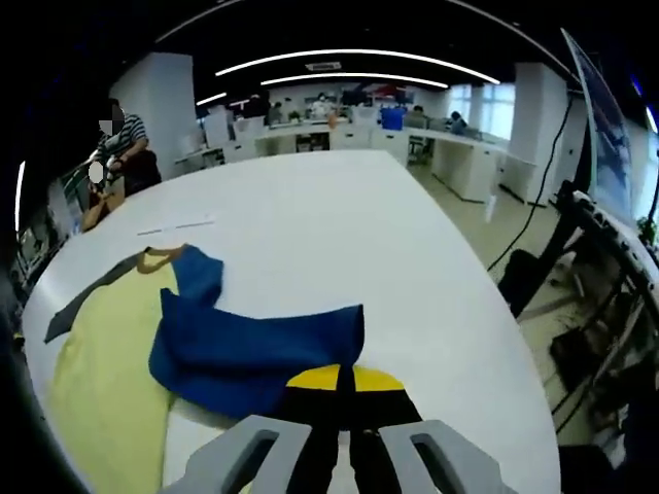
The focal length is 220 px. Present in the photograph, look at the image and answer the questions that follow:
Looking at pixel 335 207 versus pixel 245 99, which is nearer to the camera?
pixel 335 207

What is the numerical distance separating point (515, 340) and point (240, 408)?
0.269 m

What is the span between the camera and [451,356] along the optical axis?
0.553 feet

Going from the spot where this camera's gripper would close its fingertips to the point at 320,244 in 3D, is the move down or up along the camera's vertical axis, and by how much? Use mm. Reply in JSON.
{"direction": "up", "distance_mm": 83}

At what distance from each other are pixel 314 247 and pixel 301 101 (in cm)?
539.9

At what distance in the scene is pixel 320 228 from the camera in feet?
1.117

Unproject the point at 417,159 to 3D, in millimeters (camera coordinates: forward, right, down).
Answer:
(3436, 1384, -1886)

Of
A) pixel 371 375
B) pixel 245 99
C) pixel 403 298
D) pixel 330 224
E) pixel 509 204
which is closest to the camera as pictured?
pixel 371 375

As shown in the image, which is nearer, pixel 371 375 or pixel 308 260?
pixel 371 375

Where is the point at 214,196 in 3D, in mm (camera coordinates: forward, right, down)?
(512, -347, -188)

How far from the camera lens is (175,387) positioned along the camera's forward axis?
12.9cm

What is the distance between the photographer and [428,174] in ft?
9.511

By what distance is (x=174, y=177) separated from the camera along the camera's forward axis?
77.55 inches

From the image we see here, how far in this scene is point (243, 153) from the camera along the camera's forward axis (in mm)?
1940

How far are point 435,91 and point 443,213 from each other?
5.387 meters

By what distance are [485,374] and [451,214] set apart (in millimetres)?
2164

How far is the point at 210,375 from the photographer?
141mm

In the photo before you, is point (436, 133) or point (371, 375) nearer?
point (371, 375)

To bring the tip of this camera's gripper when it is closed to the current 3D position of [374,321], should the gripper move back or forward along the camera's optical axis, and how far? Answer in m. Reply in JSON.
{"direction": "forward", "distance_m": 0.077}

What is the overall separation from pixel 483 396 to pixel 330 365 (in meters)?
0.144

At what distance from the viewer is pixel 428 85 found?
11.446ft

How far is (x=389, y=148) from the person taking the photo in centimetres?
195.8

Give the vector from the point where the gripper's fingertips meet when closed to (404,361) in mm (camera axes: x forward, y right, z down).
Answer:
(42, 44, 29)

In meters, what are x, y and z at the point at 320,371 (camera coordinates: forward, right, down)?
(0.098, -0.010, 0.052)

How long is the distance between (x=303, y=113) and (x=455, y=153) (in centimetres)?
379.0

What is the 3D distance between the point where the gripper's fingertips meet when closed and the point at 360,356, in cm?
5.5

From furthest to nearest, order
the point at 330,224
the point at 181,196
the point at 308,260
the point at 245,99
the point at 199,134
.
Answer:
the point at 245,99
the point at 199,134
the point at 181,196
the point at 330,224
the point at 308,260
